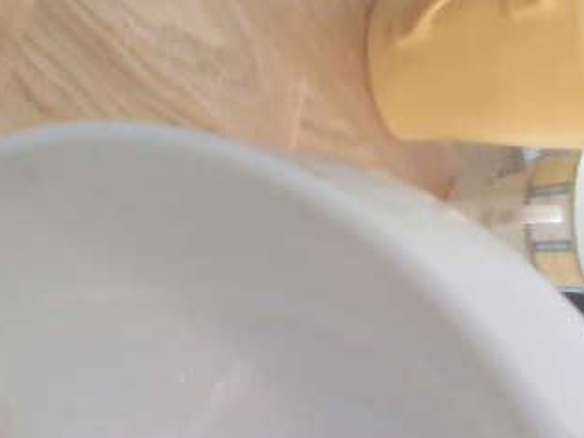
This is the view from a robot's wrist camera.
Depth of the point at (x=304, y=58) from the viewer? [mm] 475 mm
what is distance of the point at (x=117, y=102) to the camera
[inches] 14.5 in
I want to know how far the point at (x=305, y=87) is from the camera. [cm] 47.5 cm
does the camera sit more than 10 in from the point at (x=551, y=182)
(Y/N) Y
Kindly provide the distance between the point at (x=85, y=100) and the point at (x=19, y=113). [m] 0.029 m
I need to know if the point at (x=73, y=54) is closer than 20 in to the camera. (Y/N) Y
